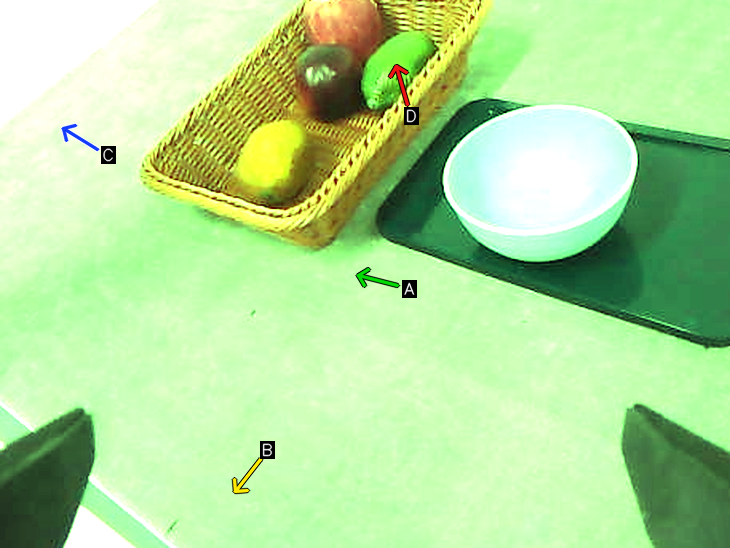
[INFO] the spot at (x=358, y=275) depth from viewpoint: 0.52 metres
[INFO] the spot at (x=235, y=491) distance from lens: 0.44 metres
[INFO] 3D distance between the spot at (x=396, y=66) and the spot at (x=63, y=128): 0.41 metres
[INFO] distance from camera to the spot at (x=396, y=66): 0.58 metres
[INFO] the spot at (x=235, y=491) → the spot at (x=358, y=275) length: 0.17 metres
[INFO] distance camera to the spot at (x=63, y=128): 0.78 metres
